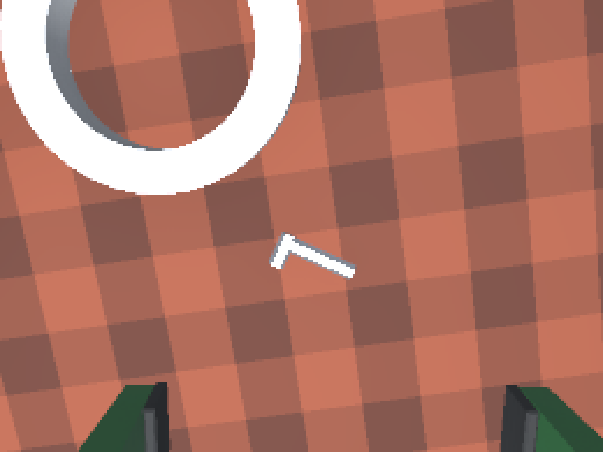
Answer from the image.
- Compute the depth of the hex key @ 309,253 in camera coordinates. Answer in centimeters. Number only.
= 27.7
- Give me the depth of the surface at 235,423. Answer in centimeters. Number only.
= 29.4
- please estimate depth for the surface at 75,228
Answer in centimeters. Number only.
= 28.2
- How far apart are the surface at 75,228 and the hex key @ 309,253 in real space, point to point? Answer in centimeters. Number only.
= 9.9
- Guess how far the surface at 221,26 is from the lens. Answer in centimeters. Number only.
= 27.1
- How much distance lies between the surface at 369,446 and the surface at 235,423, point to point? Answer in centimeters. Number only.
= 6.1
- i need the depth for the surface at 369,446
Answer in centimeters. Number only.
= 29.5
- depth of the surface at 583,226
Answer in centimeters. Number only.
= 28.1
